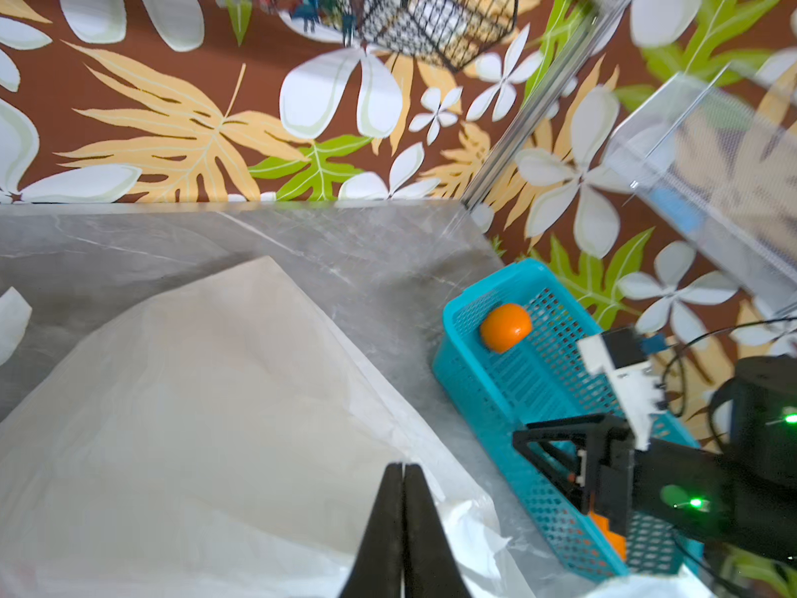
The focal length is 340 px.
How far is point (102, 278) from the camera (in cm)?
34.2
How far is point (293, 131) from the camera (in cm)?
45.5
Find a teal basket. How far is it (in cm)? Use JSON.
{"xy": [528, 384], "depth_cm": 52.5}
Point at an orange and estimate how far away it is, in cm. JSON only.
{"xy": [504, 329], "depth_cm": 49.0}
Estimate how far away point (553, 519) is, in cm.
37.1
